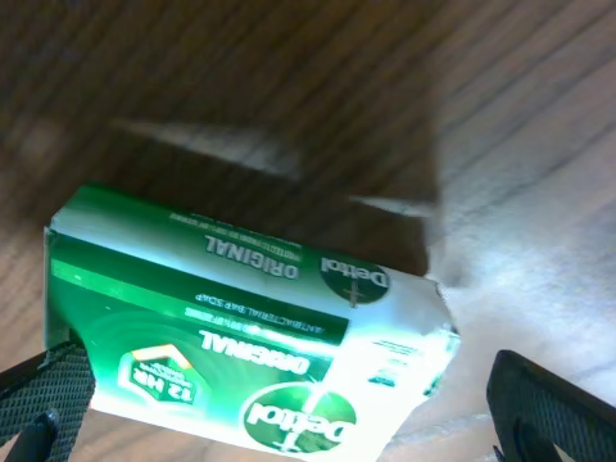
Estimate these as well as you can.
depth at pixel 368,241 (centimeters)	11
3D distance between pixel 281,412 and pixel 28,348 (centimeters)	9
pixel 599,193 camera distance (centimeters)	10
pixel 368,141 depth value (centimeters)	9
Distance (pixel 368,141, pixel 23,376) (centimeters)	8
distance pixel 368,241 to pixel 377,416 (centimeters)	4
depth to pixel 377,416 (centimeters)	10
